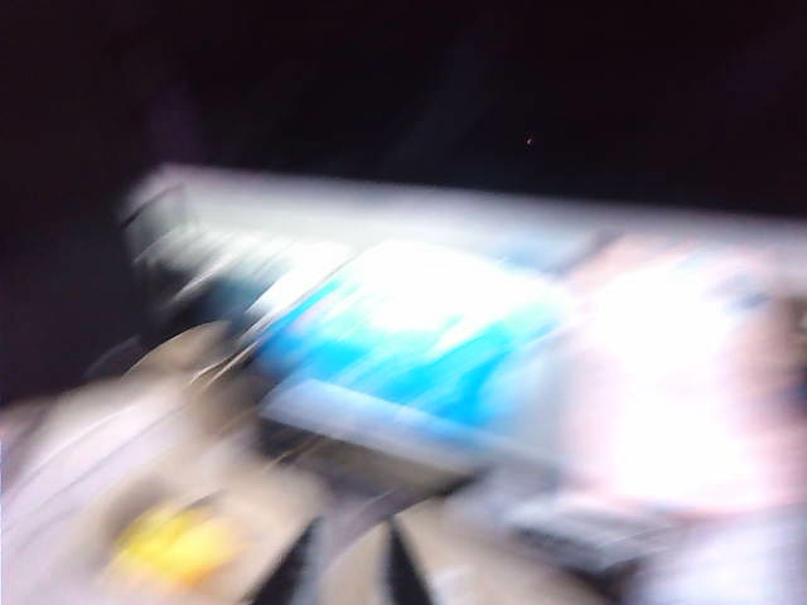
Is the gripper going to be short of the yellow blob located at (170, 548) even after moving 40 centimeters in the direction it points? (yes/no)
No
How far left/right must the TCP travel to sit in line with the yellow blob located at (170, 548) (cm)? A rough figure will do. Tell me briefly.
Roughly 19 centimeters left for the yellow blob located at (170, 548).
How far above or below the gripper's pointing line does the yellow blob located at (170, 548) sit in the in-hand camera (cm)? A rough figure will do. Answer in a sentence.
Shift 34 centimeters down to line up.
